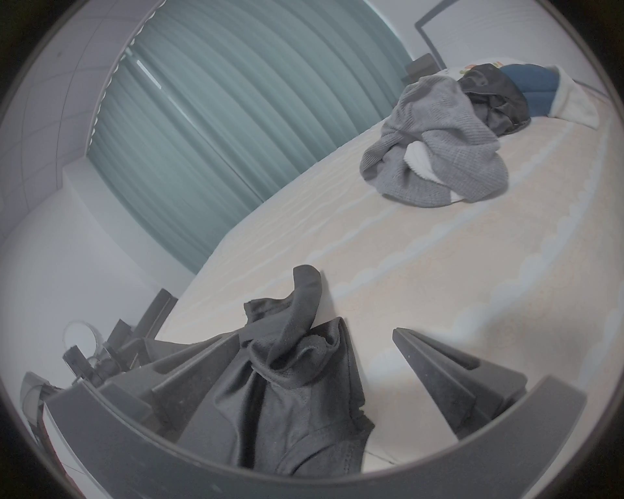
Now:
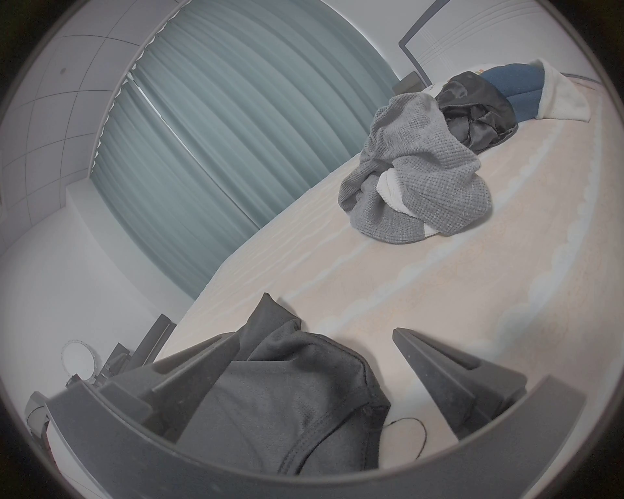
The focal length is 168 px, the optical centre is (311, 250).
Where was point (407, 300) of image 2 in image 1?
[441, 251]
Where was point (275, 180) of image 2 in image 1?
[280, 153]
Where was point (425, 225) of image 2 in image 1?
[452, 192]
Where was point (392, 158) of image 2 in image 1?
[420, 131]
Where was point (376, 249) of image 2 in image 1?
[404, 212]
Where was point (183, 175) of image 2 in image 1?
[184, 147]
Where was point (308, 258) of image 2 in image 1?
[330, 222]
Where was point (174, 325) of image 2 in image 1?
[175, 299]
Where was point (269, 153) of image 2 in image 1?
[275, 125]
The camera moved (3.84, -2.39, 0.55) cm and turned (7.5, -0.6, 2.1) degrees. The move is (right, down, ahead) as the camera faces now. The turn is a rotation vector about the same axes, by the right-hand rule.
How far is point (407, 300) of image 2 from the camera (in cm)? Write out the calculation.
In image 1: (441, 251)
Lens distortion: too large to triangulate
Estimated depth ≈ 10.8 cm
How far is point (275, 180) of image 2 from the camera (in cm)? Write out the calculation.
In image 1: (280, 153)
Lens distortion: too large to triangulate
Estimated depth ≈ 130.2 cm
